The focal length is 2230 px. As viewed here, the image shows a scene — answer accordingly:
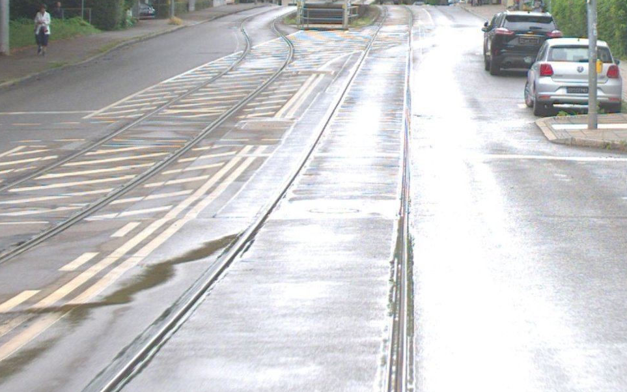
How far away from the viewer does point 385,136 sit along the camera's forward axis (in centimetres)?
3575

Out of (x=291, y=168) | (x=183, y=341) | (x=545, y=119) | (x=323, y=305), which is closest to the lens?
(x=183, y=341)

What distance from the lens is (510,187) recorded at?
26713 mm

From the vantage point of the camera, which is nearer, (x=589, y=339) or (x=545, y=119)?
(x=589, y=339)

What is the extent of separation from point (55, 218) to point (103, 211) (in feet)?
4.63

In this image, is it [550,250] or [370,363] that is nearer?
[370,363]

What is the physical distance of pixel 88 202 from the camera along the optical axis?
24.5 metres

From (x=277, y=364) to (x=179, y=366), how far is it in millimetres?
534

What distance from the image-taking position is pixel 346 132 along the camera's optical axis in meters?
36.6

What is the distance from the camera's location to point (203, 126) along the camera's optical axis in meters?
38.1

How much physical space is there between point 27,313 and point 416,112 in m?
27.0

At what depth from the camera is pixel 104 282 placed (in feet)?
55.0

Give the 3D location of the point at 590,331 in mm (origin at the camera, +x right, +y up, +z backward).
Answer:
(1684, -823, -13571)

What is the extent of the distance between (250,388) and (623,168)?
772 inches

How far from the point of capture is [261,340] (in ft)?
43.0

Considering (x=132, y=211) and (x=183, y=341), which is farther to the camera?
(x=132, y=211)

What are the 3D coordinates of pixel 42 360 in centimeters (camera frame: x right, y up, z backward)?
(-146, -88, -1214)

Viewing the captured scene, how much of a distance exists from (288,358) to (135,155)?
66.2 ft

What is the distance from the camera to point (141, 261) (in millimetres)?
18392

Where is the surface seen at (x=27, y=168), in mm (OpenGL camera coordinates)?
(-3824, 369, -29947)

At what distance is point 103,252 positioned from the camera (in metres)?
19.1

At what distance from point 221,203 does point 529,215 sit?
3517 mm

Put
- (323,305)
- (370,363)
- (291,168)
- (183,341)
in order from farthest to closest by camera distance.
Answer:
(291,168)
(323,305)
(183,341)
(370,363)
